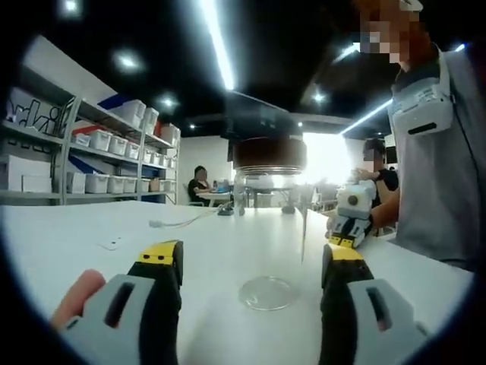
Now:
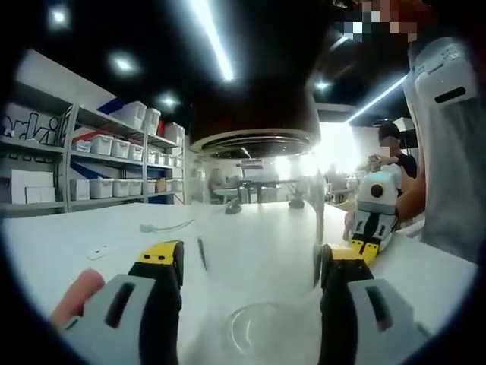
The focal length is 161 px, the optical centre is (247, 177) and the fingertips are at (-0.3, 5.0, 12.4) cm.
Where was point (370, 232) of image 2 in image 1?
[346, 231]
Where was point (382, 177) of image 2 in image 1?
[358, 190]
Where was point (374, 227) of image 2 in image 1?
[350, 228]
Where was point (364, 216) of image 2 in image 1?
[342, 219]
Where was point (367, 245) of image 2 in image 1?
[343, 241]
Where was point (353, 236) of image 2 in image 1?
[332, 234]
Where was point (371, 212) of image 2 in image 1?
[349, 217]
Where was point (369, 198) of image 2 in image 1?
[346, 205]
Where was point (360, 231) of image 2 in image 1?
[338, 230]
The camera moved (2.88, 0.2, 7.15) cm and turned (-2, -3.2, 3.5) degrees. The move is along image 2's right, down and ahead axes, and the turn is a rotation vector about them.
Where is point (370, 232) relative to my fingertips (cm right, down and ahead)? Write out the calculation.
Same point in image 1: (346, 231)
Lens distortion: too large to triangulate
Depth by eye: about 18.5 cm
Right of the camera: about 19.1 cm
Down from the camera: about 8.5 cm
From the fingertips = (right, down, depth) - fingertips = (19.1, 8.5, 18.5) - (-0.3, 5.0, 12.4) = (19.4, 3.5, 6.1) cm
Would closing now pinch that exact spot? no
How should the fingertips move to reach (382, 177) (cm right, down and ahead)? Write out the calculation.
Same point in image 1: (358, 190)
Lens distortion: too large to triangulate
Depth by eye: about 19.5 cm
Right of the camera: about 22.2 cm
Down from the camera: about 0.0 cm
From the fingertips = (right, down, depth) - fingertips = (22.2, 0.0, 19.5) - (-0.3, 5.0, 12.4) = (22.5, -5.0, 7.1) cm
Would closing now pinch that exact spot? no
